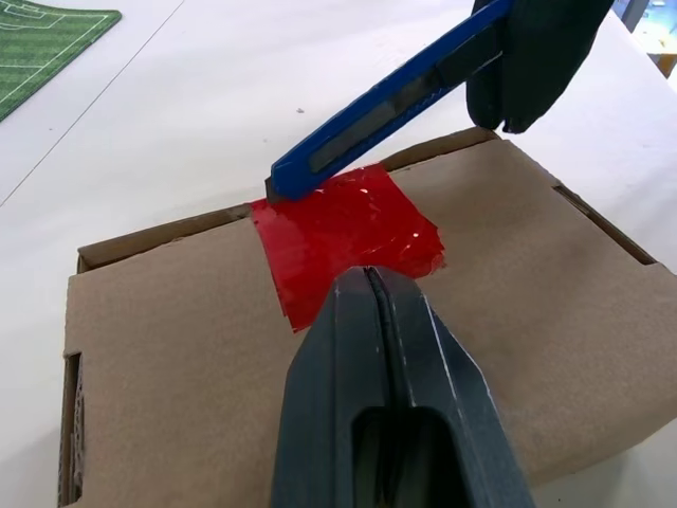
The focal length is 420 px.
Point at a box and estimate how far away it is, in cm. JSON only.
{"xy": [182, 343], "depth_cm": 10.2}
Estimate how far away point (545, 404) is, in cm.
8.7
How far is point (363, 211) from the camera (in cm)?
12.5
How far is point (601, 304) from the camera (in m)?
0.10
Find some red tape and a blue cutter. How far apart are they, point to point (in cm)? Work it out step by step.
Red tape: pixel (358, 221), depth ≈ 12.3 cm
Blue cutter: pixel (471, 47), depth ≈ 12.5 cm
Gap across the image ≈ 6.4 cm
Depth gap = 12.5 - 12.3 = 0.2 cm
Distance = sqrt(gap across the image^2 + depth gap^2) = sqrt(6.4^2 + 0.2^2) = 6.4 cm
